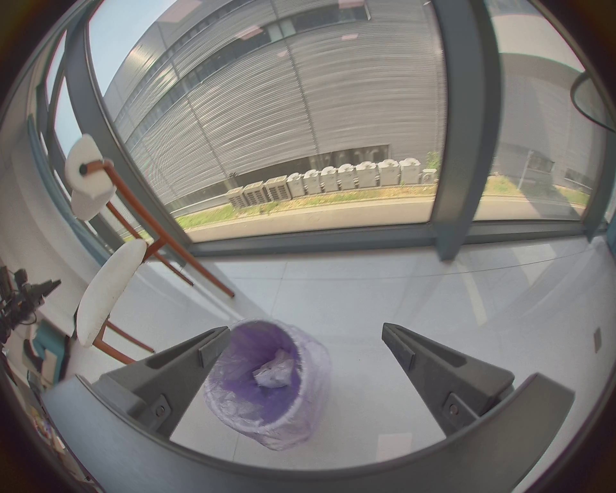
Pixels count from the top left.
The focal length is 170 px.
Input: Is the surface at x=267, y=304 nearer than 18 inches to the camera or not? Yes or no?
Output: No.
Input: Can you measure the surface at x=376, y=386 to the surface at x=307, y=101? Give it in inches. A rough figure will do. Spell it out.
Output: Thirty-two inches.
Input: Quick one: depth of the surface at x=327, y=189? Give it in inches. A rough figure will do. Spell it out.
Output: Twenty-four inches.
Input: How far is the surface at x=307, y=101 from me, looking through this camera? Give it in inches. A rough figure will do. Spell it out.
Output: Fifteen inches.
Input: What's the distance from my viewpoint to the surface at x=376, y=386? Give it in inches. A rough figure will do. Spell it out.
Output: Thirteen inches.
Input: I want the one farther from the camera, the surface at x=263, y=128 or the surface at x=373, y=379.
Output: The surface at x=263, y=128.
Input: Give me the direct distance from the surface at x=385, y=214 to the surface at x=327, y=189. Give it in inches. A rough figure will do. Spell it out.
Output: Ten inches.
